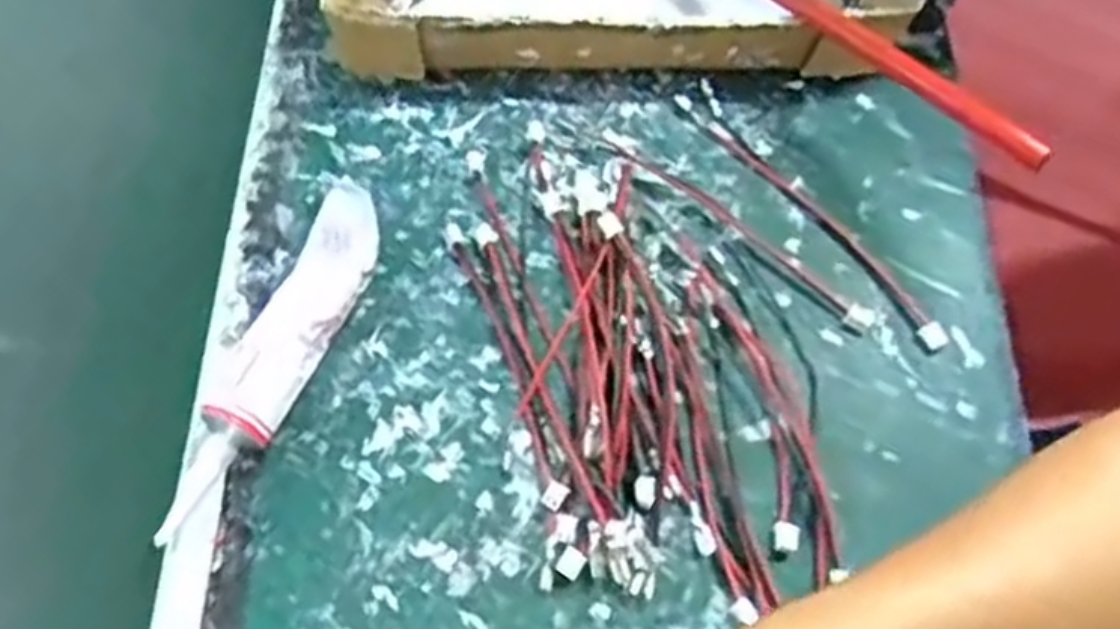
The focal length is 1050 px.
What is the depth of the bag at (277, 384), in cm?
36.7
